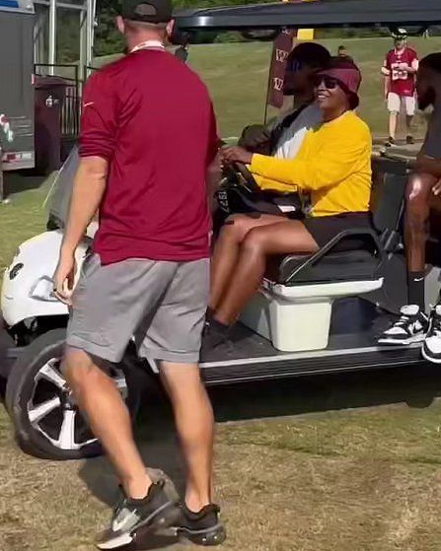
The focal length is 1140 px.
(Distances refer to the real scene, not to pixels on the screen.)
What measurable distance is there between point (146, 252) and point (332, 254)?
4.79 feet

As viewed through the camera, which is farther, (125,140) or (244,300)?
(244,300)

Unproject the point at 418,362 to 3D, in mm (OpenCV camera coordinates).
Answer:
(903, 396, 5157)

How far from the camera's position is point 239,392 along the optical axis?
224 inches

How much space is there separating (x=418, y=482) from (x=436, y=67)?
2.50 metres

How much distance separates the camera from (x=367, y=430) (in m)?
5.16

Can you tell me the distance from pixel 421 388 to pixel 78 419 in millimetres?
1892

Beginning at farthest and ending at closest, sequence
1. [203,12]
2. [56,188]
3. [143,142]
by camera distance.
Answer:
[56,188] > [203,12] > [143,142]

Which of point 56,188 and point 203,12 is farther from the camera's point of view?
point 56,188

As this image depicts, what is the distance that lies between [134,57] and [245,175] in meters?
1.73

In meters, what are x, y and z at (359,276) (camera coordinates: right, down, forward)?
(0.62, 0.00, 5.02)

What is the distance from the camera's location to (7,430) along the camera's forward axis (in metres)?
5.20

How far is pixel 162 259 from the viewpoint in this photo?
12.4 feet

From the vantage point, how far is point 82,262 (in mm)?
4144

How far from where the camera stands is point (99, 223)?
3906 millimetres

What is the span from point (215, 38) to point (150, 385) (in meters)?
1.54

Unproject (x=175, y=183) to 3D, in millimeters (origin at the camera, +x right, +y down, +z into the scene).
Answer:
(-149, -304, 3769)

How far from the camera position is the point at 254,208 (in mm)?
5428

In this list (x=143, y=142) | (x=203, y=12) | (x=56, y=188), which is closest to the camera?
(x=143, y=142)

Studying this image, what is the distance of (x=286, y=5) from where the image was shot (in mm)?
4713

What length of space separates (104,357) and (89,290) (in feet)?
0.74

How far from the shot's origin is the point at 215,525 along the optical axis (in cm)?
399

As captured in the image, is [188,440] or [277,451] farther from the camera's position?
[277,451]
